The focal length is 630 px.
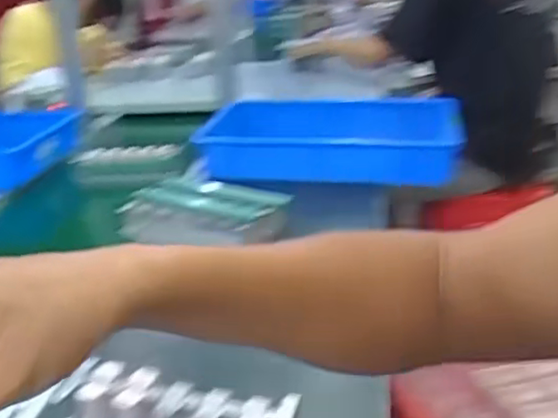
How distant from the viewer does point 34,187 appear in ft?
3.69

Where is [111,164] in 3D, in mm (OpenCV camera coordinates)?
(-313, -82, 1152)

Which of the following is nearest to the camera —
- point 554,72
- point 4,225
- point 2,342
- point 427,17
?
point 2,342

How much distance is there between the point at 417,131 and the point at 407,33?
0.39 meters

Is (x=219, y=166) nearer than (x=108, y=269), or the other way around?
(x=108, y=269)

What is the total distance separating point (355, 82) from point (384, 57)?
30.3 centimetres

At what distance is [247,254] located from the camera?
0.33 meters

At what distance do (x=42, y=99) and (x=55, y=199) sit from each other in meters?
0.44

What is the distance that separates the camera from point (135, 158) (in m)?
1.16

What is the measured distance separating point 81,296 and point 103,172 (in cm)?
92.3

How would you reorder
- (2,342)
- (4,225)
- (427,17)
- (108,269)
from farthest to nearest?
(427,17) → (4,225) → (108,269) → (2,342)

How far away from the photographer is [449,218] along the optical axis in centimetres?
167.1

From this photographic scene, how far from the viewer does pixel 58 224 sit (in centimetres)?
117.4

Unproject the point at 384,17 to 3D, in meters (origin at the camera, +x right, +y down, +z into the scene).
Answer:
(0.377, -0.696, 2.355)

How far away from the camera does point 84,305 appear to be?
0.877 feet

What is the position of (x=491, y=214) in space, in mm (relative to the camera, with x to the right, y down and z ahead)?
(533, 15, 1673)

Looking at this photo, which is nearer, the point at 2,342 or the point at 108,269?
the point at 2,342

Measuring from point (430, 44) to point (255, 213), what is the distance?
3.024 feet

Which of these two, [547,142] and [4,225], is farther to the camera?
[547,142]

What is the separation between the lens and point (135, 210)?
87.1 centimetres

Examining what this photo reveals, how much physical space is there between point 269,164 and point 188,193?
213 mm

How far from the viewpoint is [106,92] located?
170.4cm

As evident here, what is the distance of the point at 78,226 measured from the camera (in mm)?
1189
